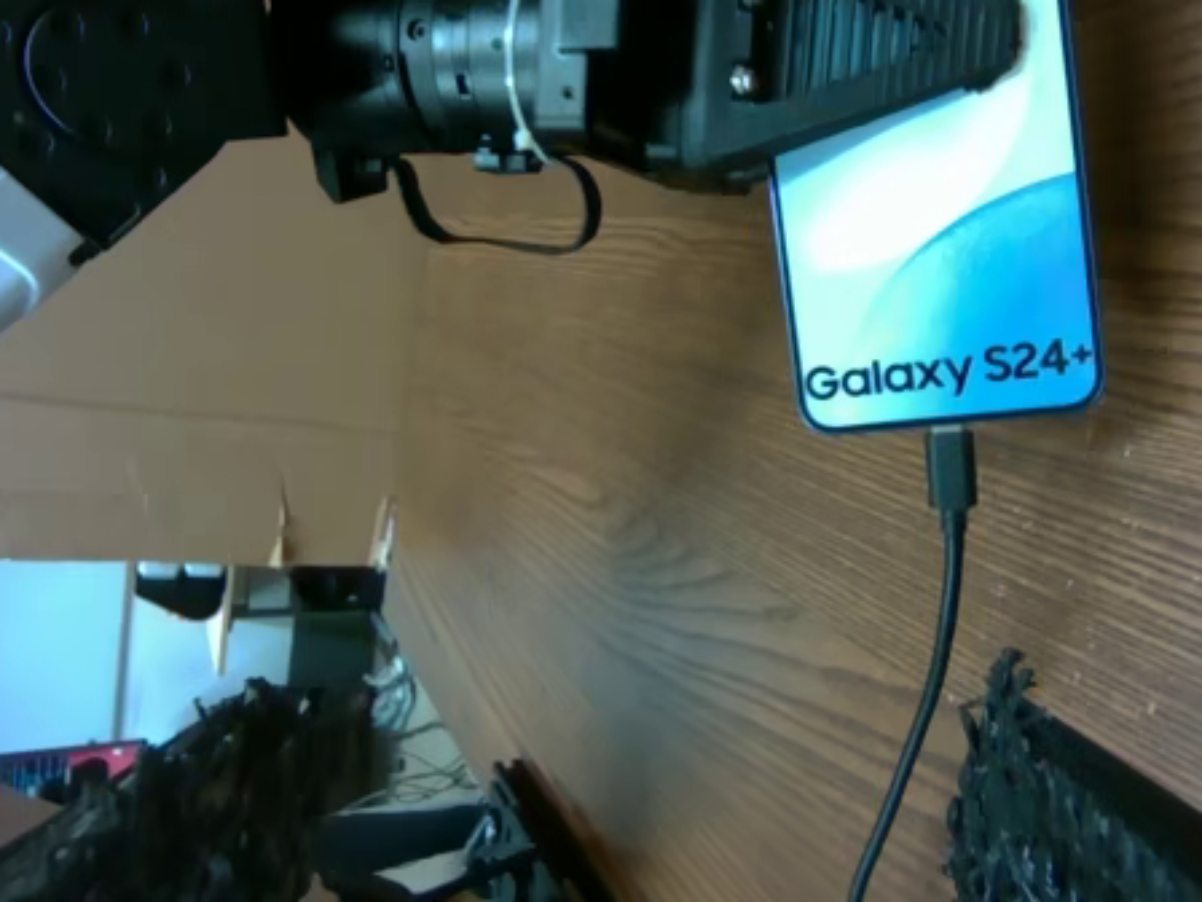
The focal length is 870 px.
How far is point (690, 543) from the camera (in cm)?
43.3
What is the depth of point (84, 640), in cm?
340.0
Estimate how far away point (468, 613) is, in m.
0.704
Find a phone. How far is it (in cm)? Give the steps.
Position in the image: (935, 216)
Edges: (772, 194), (1079, 162)
Size in the image = √((1079 − 772)² + (194 − 162)²) = 309 px
Actual size ≈ 7.2 cm
Depth = focal length × actual size ÷ size in the image = 870 × 7.2 ÷ 309 = 20.3 cm
